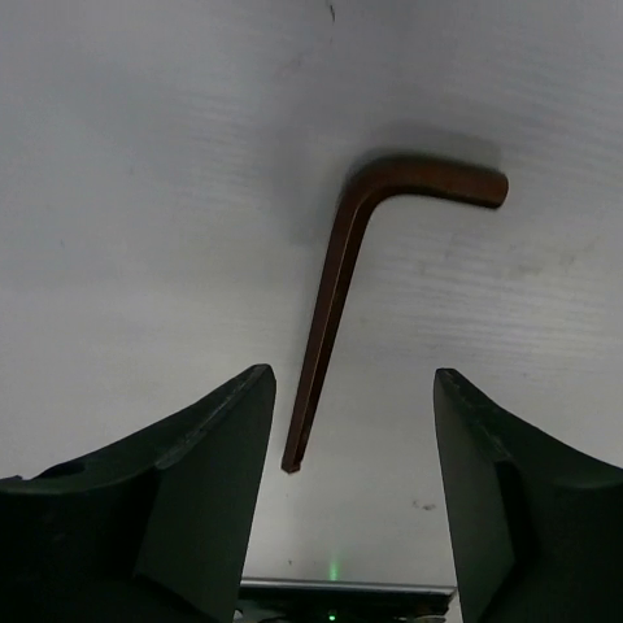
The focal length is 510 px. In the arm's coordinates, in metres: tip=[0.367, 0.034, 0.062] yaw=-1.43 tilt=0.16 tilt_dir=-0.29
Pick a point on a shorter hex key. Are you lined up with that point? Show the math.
Shorter hex key: pixel (421, 175)
Going straight down, the gripper lands at: (348, 290)
Error right in the picture ≈ 0.023 m
Error up in the picture ≈ 0.045 m
Picture right, in the arm's axes = (cos(yaw), sin(yaw)) = (cos(-1.43), sin(-1.43)) = (0.140, -0.990)
Picture up, in the arm's axes = (-sin(yaw), cos(yaw)) = (0.990, 0.140)
Move = error right · picture right + error up · picture up = 0.023 · (0.140, -0.990) + 0.045 · (0.990, 0.140) = (0.048, -0.016) m
Goal = tip + move = (0.367, 0.034) + (0.048, -0.016) = (0.415, 0.018) m
Distance to move = √(0.048² + (-0.016)²) = 0.051 m
Lined up (within 0.02 m)? 0.051 ≥ 0.02, so no
